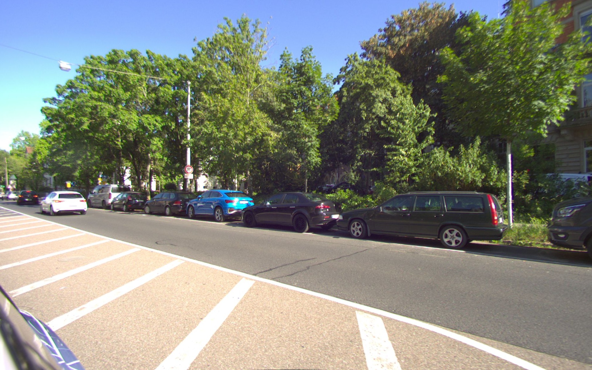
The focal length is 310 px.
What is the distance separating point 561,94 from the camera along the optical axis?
904cm

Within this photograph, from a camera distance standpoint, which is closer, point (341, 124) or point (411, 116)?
point (411, 116)

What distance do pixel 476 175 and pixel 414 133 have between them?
4204mm

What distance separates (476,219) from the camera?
24.5 feet

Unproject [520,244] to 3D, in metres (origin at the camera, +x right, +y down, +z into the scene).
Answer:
(6.42, 1.66, 8.61)

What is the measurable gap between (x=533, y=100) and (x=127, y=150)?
1525 inches

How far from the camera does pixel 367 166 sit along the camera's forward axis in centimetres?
2060

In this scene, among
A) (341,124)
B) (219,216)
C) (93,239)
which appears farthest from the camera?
(341,124)

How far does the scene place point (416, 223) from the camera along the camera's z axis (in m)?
8.23

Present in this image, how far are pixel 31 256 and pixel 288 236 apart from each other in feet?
23.6

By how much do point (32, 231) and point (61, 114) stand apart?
17.2 m

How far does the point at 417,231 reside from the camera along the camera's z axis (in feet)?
27.1

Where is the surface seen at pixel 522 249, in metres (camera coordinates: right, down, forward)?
(6.33, 1.75, 8.41)

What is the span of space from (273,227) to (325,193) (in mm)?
11096

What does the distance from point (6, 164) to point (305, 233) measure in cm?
9678

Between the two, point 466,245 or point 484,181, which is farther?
point 484,181

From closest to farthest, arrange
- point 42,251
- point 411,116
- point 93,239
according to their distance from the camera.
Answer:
point 42,251, point 93,239, point 411,116

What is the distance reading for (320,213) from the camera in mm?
10457

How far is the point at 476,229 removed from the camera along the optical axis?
744 cm

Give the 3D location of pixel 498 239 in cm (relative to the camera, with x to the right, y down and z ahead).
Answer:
(485, 127, 721)

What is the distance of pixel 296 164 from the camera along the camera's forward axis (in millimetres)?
26395

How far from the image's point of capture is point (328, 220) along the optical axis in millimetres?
10533
